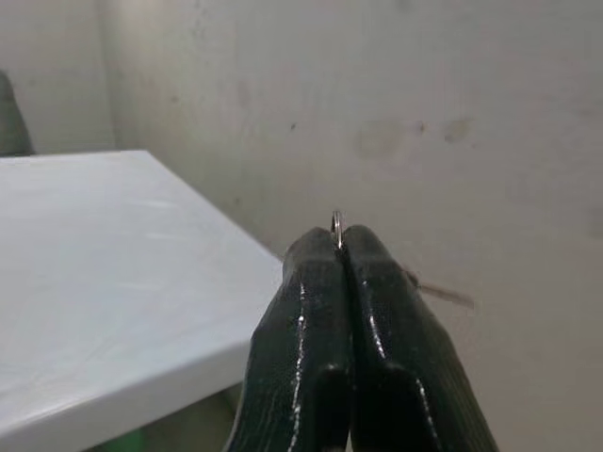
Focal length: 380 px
Q1. Now find how far the surface at <107, 416> is from the surface at <90, 302>.
A) 7.4 centimeters
B) 12.2 centimeters
A1. B

Q2. Now find how far the surface at <214, 379> is from the surface at <217, 242>.
A) 6.9 centimeters
B) 4.1 centimeters
C) 19.7 centimeters
D) 11.7 centimeters
A2. C

Q3. How far back from the lens is the surface at <488, 171>?
A) 53.5 centimeters
B) 33.6 centimeters
C) 13.2 centimeters
D) 21.0 centimeters
A3. B

Q4. Find the real distance, not the image one, between the surface at <354, 121> and the surface at <159, 309>.
A) 30.7 centimeters
B) 63.3 centimeters
A4. A

Q5. I want to know how far the surface at <214, 379> is from the camera.
A) 30.9 centimeters
B) 46.5 centimeters
A5. A

Q6. depth of the surface at <107, 416>
A) 9.0 centimeters
B) 15.4 centimeters
C) 5.2 centimeters
D) 26.5 centimeters
A6. D

Q7. Let me know the depth of the surface at <217, 242>.
A) 24.9 centimeters
B) 172.7 centimeters
C) 90.6 centimeters
D) 47.5 centimeters
A7. D

Q8. Check whether the distance from the camera to the surface at <90, 302> exceeds 60 centimeters.
A) Yes
B) No
A8. B

